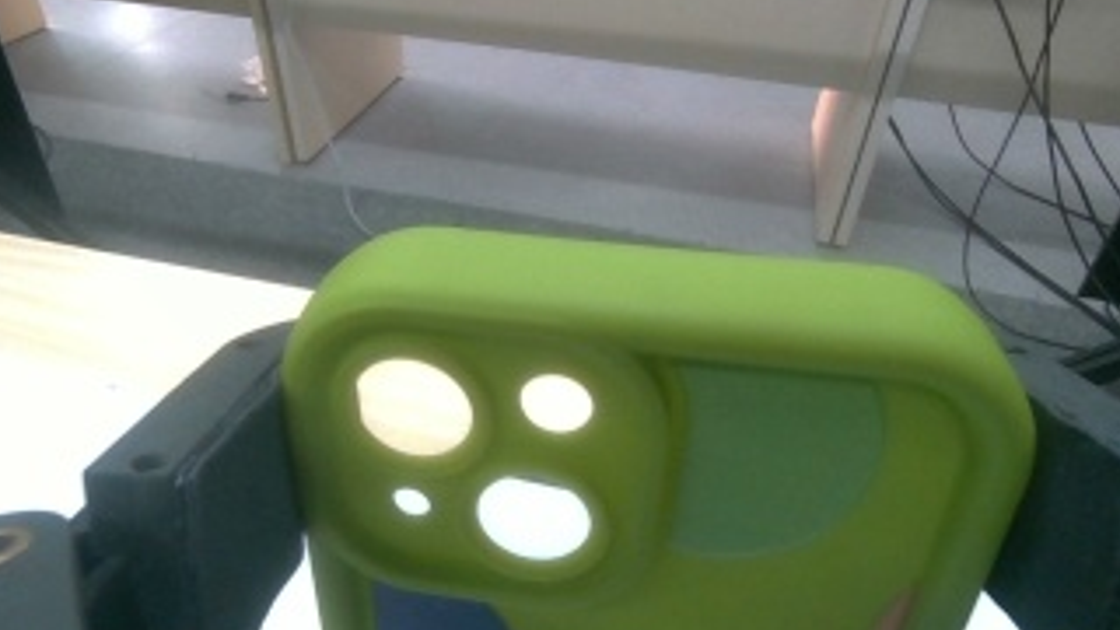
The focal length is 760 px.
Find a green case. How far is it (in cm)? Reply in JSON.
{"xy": [663, 456], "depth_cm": 8.0}
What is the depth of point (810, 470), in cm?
8.0
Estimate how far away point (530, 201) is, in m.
1.70
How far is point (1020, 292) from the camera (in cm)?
150.2
